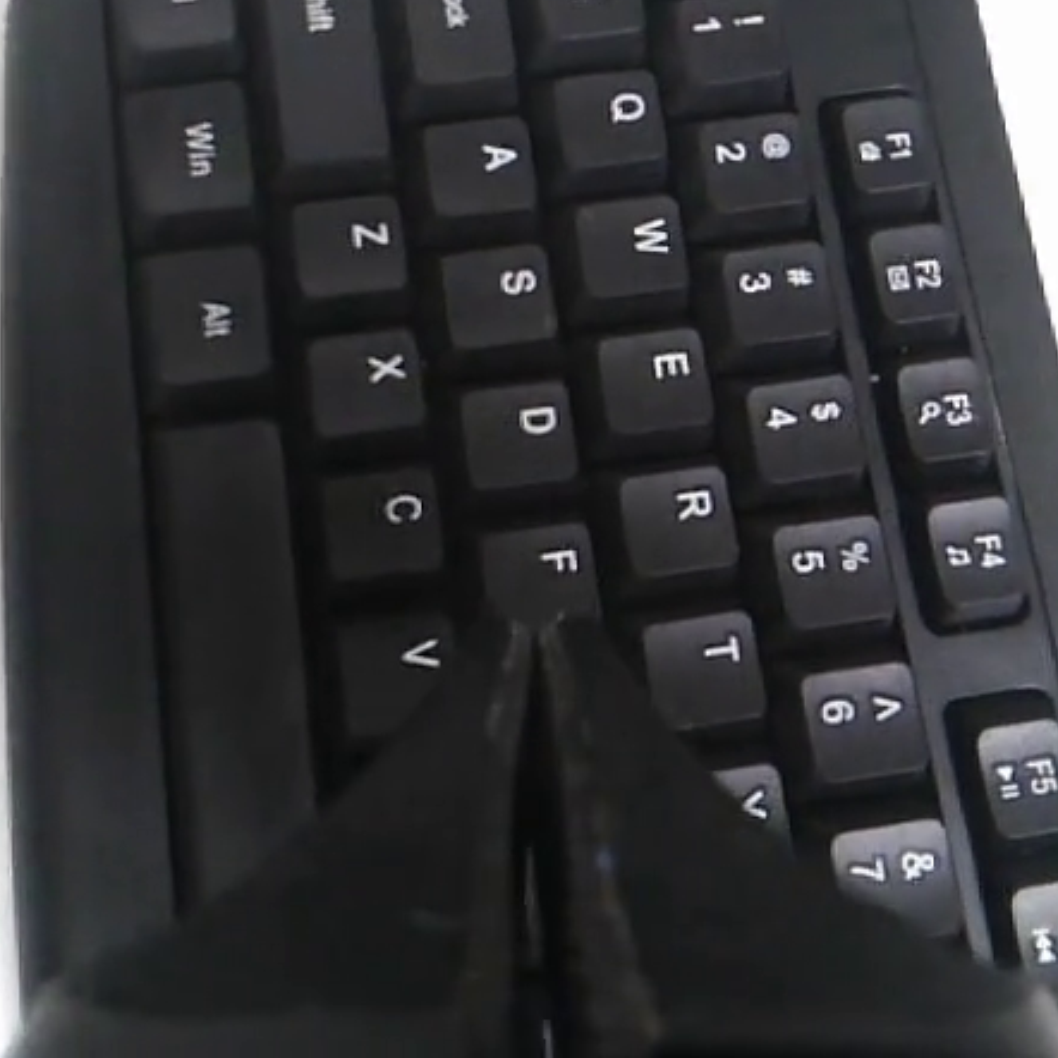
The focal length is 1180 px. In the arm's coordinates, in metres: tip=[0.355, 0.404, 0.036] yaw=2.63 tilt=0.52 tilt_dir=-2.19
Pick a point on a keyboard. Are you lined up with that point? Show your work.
Keyboard: pixel (511, 262)
Spot straight below the gripper: (511, 743)
Error right in the picture ≈ -0.001 m
Error up in the picture ≈ 0.063 m
Picture right, in the arm's axes = (cos(yaw), sin(yaw)) = (cos(2.63), sin(2.63)) = (-0.872, 0.490)
Picture up, in the arm's axes = (-sin(yaw), cos(yaw)) = (-0.490, -0.872)
Move = error right · picture right + error up · picture up = -0.001 · (-0.872, 0.490) + 0.063 · (-0.490, -0.872) = (-0.030, -0.055) m
New position = tip + move = (0.355, 0.404) + (-0.030, -0.055) = (0.325, 0.349) m
Distance to move = √((-0.030)² + (-0.055)²) = 0.063 m
Lined up (within 0.02 m)? 0.063 ≥ 0.02, so no
